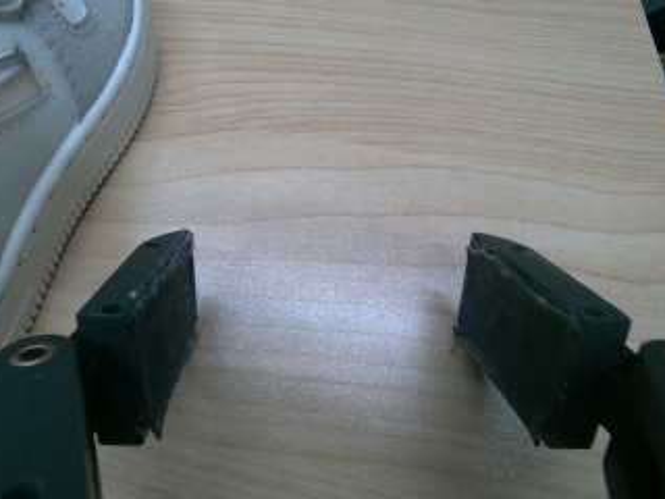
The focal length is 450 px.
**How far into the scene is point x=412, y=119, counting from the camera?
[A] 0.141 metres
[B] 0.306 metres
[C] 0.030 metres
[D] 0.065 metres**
A

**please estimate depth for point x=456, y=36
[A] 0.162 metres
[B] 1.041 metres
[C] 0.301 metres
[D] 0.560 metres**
A

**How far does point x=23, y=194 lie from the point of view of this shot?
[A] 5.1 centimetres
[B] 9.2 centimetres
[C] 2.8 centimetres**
B

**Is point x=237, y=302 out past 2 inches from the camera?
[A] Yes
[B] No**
A

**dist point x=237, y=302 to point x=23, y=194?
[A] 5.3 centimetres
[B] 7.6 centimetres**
A

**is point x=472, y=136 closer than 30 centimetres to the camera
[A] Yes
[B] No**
A

